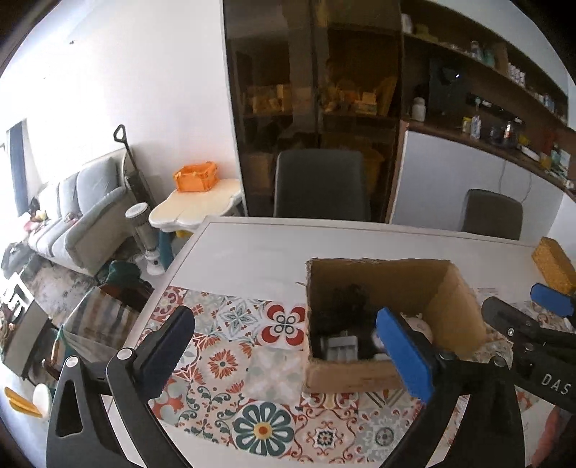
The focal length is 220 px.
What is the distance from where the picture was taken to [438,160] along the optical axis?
2.650 feet

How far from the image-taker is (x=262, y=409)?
266 mm

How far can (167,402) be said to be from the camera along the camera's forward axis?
0.261 metres

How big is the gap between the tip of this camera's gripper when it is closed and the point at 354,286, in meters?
0.210

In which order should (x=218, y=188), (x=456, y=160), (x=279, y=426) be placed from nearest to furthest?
(x=279, y=426)
(x=456, y=160)
(x=218, y=188)

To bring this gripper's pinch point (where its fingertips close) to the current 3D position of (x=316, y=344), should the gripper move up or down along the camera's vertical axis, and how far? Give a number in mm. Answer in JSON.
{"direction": "down", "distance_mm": 127}

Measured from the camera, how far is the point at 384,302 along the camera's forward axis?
0.336 meters

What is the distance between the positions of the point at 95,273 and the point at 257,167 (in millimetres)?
1558

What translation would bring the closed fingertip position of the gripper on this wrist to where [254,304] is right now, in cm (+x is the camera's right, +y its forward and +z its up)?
(-6.1, 29.4, -8.4)

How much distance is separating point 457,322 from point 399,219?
91.7 cm

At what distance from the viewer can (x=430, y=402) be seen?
0.154ft

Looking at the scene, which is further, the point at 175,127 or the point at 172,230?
the point at 175,127

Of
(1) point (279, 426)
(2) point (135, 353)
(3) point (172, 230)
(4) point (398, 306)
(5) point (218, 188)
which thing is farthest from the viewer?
(5) point (218, 188)

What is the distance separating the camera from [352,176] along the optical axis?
0.846 meters

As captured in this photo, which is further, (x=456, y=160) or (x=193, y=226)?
(x=193, y=226)

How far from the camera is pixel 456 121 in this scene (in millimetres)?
896

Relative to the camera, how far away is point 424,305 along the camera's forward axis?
1.099ft

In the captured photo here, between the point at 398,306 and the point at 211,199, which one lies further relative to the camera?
the point at 211,199

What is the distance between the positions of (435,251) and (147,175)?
2.130 m

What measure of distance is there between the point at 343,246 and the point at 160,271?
1482 millimetres

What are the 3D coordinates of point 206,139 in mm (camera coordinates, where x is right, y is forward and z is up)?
(-579, 1410, 764)

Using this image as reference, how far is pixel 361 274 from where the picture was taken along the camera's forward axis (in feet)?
0.987

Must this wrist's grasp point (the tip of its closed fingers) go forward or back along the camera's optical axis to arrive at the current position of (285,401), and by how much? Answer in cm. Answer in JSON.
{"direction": "forward", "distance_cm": 14.5}

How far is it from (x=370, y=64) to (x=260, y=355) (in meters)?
1.203

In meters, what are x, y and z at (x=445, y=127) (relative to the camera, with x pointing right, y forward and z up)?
(0.898, 0.868, 0.660)

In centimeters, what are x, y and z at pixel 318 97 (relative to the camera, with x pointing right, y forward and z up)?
(15.6, 88.2, 70.8)

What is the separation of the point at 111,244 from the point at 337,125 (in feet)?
6.285
